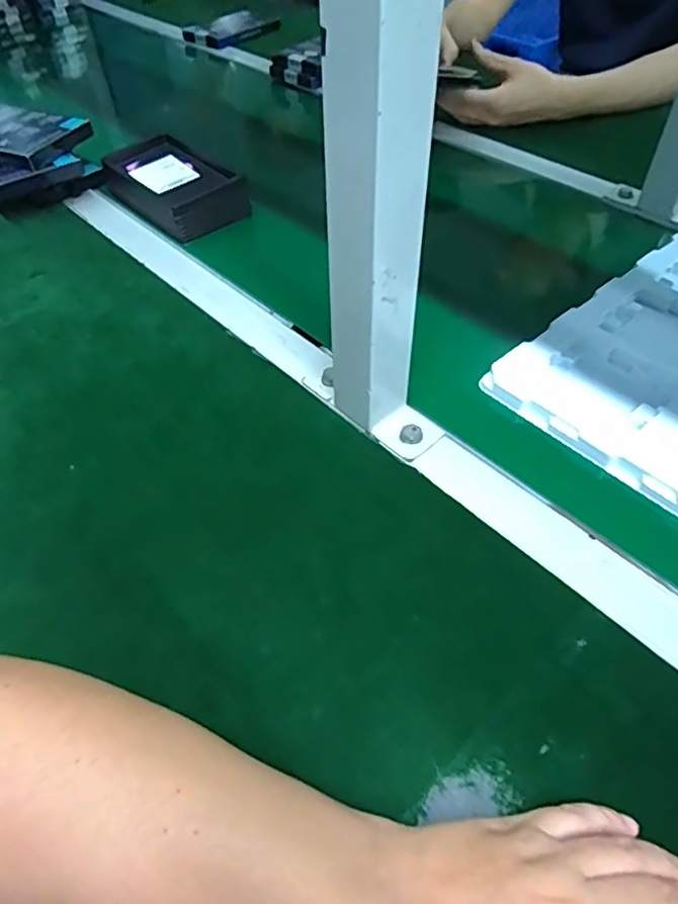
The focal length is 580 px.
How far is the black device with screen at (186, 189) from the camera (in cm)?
65.0
